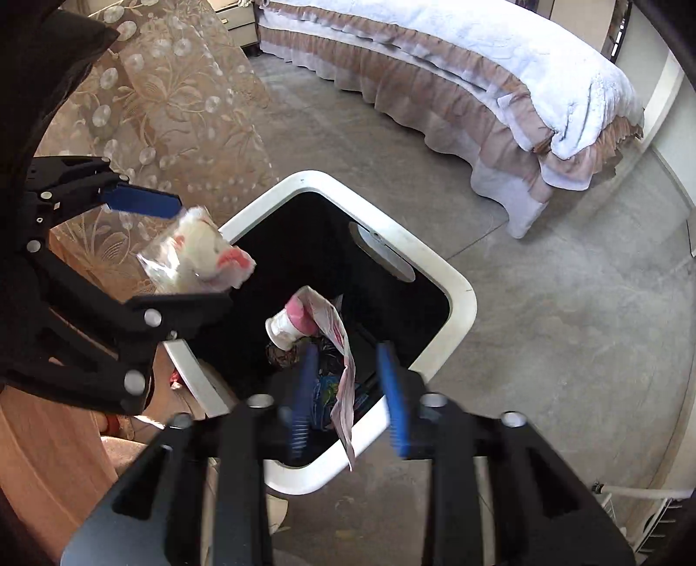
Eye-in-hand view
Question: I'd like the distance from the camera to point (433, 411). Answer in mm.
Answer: 71 millimeters

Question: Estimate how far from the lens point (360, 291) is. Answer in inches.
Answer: 13.9 inches

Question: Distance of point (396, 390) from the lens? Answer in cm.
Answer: 8.3 centimeters

